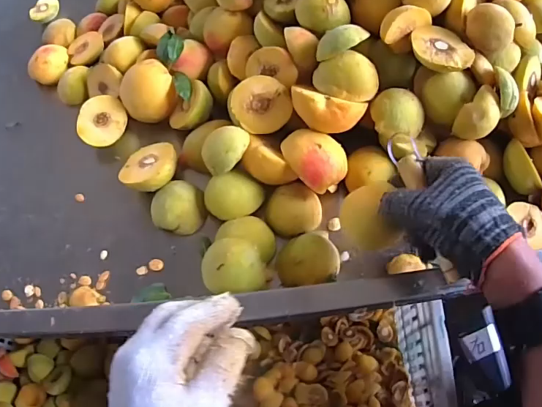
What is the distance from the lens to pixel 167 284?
45.1cm

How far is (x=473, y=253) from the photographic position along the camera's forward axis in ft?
0.983

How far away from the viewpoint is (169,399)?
25.3 centimetres

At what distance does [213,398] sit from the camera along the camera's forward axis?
10.47 inches

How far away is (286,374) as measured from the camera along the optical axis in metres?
0.629

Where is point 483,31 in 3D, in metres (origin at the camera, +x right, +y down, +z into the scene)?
(0.218, -0.178, 0.403)

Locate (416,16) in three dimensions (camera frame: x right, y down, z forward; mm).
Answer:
(148, -191, 414)

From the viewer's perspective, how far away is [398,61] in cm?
45.9

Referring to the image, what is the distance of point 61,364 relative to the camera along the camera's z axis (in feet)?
2.105

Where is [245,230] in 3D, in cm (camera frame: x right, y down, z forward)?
(-2.4, 2.6, 43.5)

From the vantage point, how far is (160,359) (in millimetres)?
263

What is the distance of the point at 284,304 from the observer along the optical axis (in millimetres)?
393
